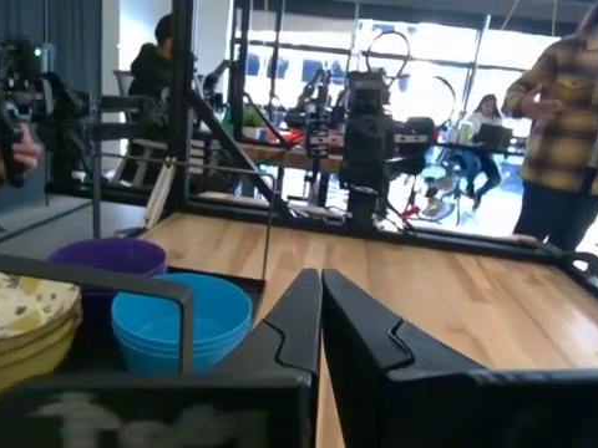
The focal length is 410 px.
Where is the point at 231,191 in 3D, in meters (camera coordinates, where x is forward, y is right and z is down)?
(1.053, -0.177, -0.086)

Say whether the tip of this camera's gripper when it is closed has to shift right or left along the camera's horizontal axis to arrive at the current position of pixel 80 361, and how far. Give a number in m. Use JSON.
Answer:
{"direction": "left", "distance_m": 0.201}

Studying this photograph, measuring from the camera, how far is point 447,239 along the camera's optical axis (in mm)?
777

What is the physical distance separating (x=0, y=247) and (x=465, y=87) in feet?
15.200

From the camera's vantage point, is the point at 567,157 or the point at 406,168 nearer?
the point at 406,168

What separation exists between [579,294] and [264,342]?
0.734 m

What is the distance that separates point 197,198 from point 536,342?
0.645 m

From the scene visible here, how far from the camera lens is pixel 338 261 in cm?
65.3

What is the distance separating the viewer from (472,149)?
4.048m

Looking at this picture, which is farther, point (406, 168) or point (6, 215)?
point (6, 215)

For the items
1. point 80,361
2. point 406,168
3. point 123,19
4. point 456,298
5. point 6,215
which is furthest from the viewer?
point 123,19

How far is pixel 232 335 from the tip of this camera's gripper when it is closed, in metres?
0.237

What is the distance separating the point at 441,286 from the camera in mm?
609

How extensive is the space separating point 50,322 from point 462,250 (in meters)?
0.684

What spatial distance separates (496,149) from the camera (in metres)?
4.027

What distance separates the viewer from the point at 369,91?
61.2cm

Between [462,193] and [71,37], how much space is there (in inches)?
154.60

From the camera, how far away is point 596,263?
28.20 inches

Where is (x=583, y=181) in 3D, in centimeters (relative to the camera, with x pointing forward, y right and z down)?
(175.0, 122.2, -18.5)

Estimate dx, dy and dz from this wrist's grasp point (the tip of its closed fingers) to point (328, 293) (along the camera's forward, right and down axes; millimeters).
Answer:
(-19, -2, -3)

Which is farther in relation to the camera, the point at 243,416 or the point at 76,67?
the point at 76,67

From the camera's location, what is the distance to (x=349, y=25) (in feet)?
15.207

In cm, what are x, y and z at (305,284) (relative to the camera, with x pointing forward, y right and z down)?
(9.4, 0.2, 1.4)

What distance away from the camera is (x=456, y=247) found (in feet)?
2.521

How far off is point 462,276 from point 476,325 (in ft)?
0.521

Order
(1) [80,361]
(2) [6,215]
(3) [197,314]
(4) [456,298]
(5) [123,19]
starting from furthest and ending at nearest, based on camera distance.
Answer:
(5) [123,19] > (2) [6,215] > (4) [456,298] > (3) [197,314] > (1) [80,361]

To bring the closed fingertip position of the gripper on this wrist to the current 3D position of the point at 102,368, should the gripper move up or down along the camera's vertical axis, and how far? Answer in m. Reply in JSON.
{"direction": "down", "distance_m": 0.108}
